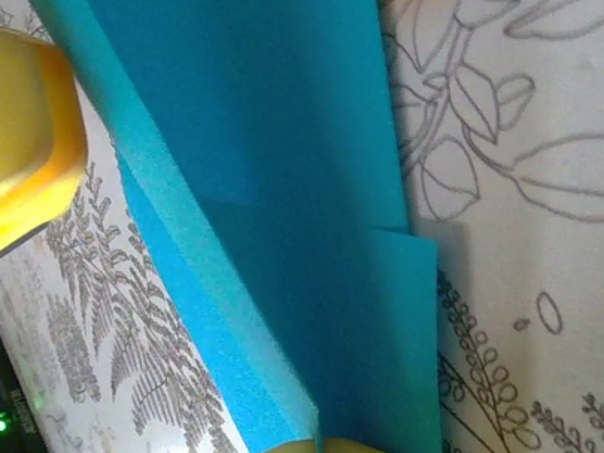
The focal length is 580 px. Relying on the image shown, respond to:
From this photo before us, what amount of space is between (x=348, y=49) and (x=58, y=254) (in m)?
0.20

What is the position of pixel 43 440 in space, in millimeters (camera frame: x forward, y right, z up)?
(377, -169, -140)

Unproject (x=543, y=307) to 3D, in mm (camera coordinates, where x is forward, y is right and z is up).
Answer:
(62, 26, -9)

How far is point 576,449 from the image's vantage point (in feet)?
0.20

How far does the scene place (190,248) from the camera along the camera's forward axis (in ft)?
0.29

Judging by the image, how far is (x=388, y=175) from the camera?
7.4 cm

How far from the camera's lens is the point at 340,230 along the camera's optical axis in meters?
0.08

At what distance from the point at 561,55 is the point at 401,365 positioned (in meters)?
0.04

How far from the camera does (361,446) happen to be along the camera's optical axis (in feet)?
0.28

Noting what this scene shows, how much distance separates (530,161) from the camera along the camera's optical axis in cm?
6.0

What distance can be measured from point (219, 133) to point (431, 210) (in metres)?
0.03

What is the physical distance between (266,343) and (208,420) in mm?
68

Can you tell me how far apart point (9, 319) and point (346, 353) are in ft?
1.23

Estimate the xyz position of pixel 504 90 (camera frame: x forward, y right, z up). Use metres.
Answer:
(0.061, 0.021, 0.014)

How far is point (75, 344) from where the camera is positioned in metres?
0.25

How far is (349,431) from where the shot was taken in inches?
3.30

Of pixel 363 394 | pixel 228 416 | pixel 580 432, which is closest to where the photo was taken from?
pixel 580 432

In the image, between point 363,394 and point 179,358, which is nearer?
point 363,394

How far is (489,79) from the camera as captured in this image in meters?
0.06

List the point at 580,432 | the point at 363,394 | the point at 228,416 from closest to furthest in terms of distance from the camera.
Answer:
the point at 580,432 < the point at 363,394 < the point at 228,416

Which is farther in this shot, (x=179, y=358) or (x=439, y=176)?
(x=179, y=358)

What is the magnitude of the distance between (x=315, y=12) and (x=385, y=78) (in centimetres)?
1.2

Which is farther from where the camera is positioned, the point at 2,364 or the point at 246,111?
the point at 2,364
